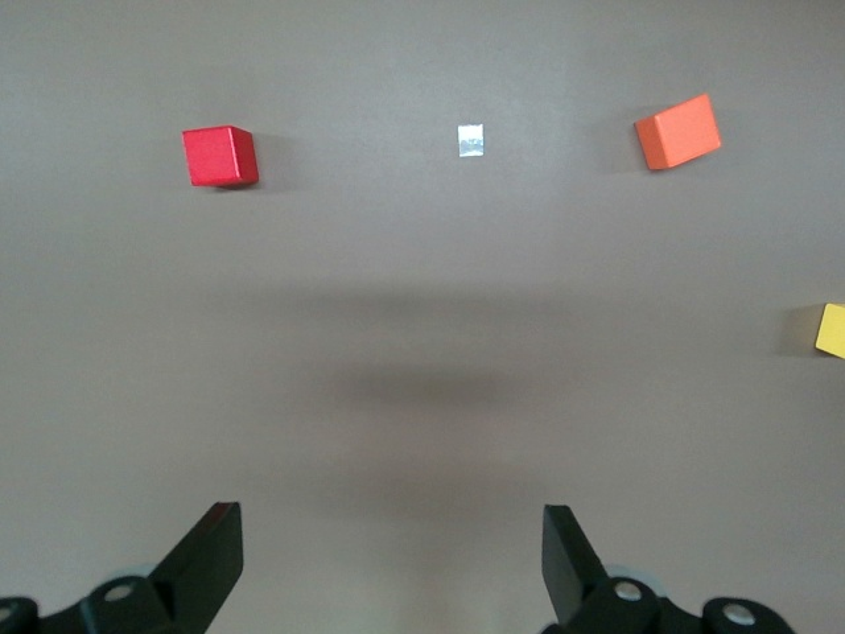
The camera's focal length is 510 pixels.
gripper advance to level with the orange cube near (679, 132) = 314 mm.
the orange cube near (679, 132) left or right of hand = Right.
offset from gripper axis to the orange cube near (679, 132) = 238 mm to the right and 207 mm up.
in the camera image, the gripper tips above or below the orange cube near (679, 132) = Below.
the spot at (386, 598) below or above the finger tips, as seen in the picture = Below.
